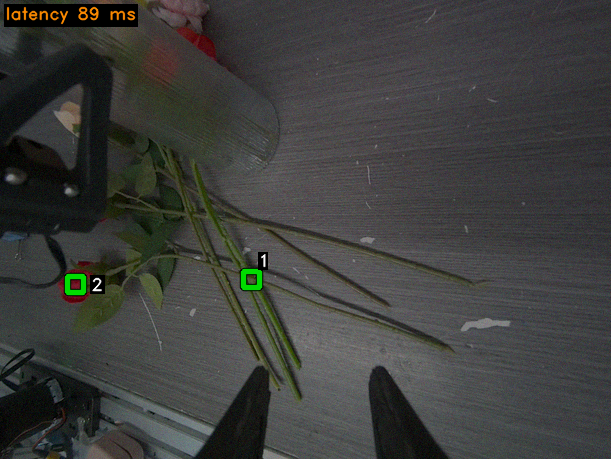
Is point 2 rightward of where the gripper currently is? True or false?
false
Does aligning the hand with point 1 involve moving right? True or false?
false
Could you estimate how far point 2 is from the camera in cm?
32.3 centimeters
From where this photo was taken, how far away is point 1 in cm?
26.3 centimeters
